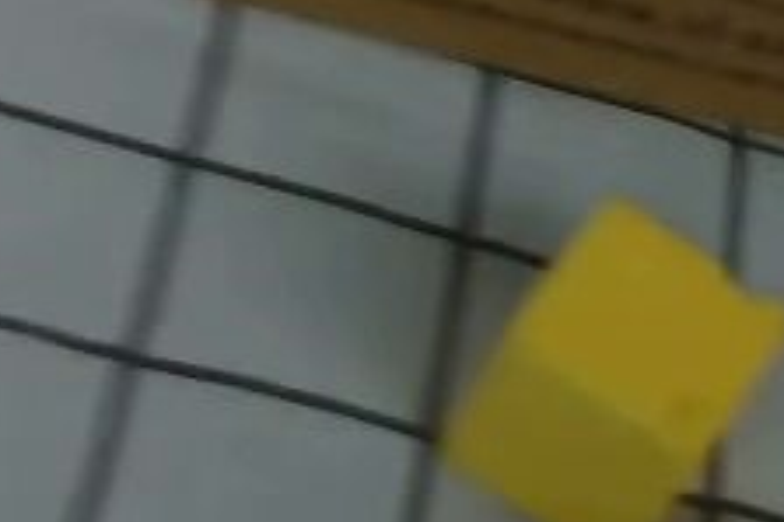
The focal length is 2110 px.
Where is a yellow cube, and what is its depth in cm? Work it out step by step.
Position in the image: (617, 380)
Edges: (529, 514), (701, 250)
Apparent span = √((701 − 529)² + (514 − 250)²) = 315 px
Physical span ≈ 5.0 cm
Depth = focal length × physical span ÷ apparent span = 2110 × 5.0 ÷ 315 = 33.5 cm
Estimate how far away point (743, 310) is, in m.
0.331
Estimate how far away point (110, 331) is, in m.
0.333
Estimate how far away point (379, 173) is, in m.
0.369
